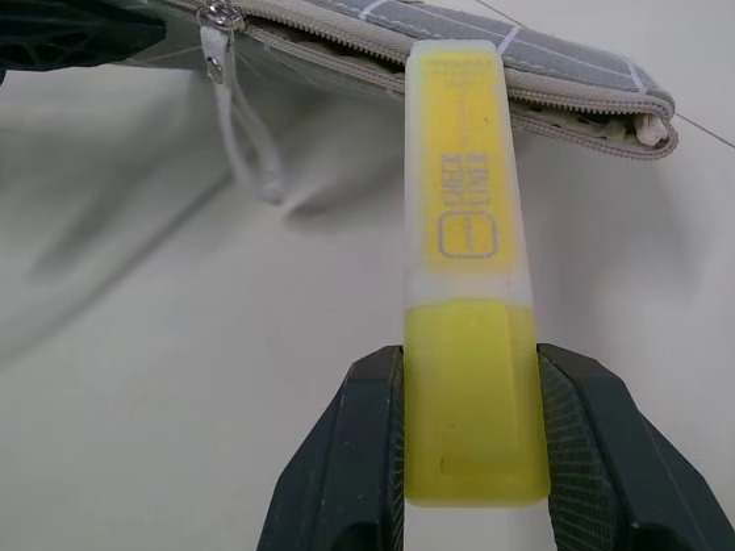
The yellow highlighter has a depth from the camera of 0.090 m.
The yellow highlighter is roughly 0.024 m across.
